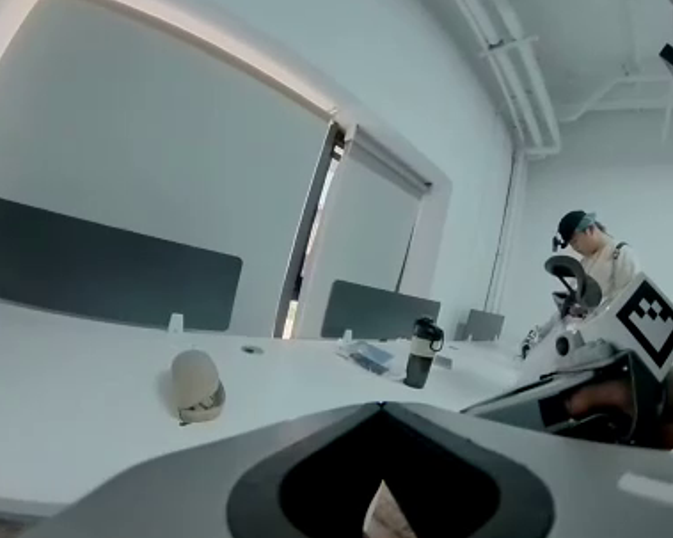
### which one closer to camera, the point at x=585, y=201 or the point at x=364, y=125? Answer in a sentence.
The point at x=364, y=125 is nearer the lens.

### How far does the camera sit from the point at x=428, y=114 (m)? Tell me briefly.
Roughly 1.37 meters.

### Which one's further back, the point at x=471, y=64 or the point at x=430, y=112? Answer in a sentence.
The point at x=471, y=64 lies farther out.

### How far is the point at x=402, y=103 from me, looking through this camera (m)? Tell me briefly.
1.23 meters or so.

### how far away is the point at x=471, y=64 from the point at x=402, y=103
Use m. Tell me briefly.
Estimated: 1.10 meters.

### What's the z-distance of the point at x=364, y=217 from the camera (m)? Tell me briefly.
Close to 1.42 meters.

